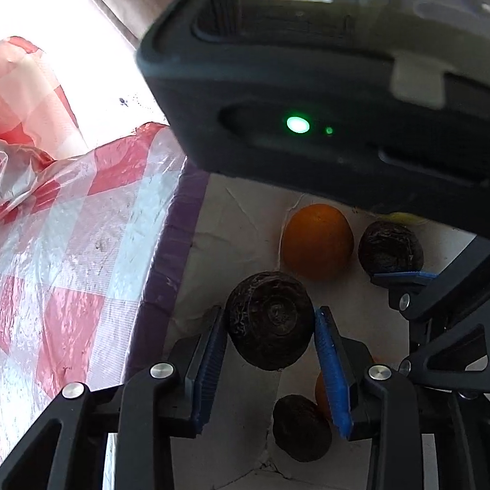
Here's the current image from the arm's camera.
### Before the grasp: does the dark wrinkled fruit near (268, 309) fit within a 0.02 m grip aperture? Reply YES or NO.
NO

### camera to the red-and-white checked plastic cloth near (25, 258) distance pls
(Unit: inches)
about 6.5 in

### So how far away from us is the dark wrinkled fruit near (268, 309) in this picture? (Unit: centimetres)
about 11.6 cm

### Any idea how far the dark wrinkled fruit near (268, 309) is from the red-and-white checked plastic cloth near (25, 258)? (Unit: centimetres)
about 18.5 cm

